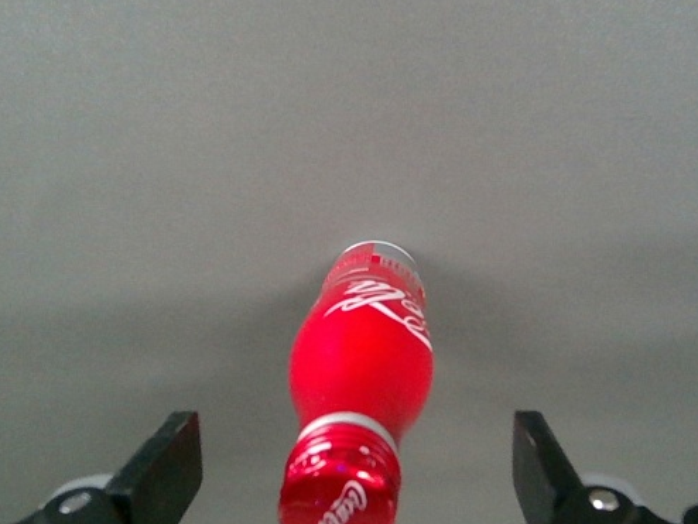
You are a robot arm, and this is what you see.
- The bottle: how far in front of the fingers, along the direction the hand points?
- 13 millimeters
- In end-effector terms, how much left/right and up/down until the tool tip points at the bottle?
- right: 2 millimeters / up: 16 millimeters
